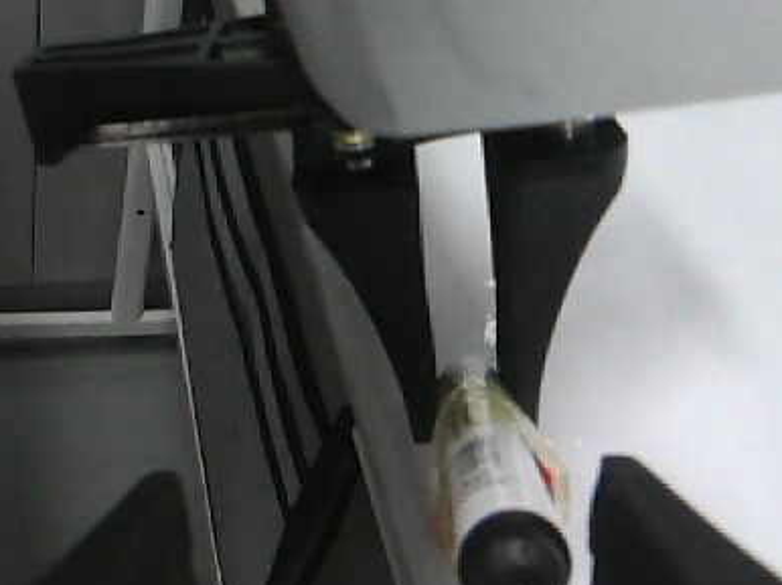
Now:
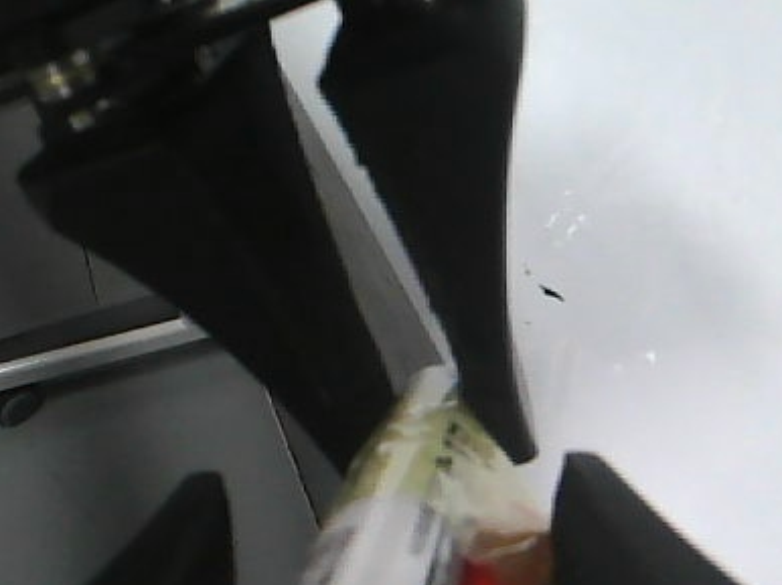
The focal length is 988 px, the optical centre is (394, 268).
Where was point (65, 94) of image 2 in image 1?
moved
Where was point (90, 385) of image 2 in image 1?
[2, 356]
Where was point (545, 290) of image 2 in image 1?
hidden
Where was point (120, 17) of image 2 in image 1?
moved
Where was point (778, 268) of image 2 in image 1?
[699, 351]
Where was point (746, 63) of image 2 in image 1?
[706, 180]
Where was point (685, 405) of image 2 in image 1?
[601, 449]
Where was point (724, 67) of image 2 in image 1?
[687, 179]
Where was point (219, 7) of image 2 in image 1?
moved
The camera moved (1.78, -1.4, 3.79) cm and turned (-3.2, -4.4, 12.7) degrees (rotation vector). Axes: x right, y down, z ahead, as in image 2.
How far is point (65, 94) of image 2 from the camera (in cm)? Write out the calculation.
Match in image 1: it moved, so can't triangulate
Estimated depth ≈ 10.9 cm
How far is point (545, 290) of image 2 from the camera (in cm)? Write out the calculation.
Match in image 1: hidden, so can't triangulate
Estimated depth ≈ 27.5 cm
